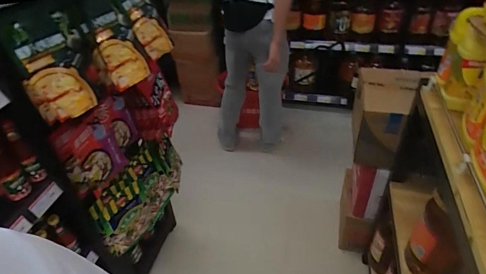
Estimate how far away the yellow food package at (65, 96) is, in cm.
80.3
